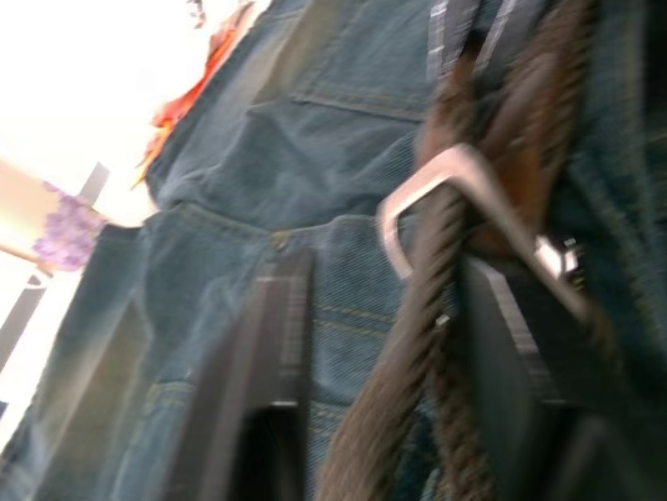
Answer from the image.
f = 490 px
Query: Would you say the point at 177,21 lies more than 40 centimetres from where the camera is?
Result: Yes.
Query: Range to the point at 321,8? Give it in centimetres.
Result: 33.7 centimetres.
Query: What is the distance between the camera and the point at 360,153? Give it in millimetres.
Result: 218 millimetres.
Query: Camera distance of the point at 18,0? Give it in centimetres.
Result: 69.2 centimetres.
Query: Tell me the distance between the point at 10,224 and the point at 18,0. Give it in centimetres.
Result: 48.5 centimetres.
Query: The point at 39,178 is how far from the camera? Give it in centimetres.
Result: 41.8 centimetres.
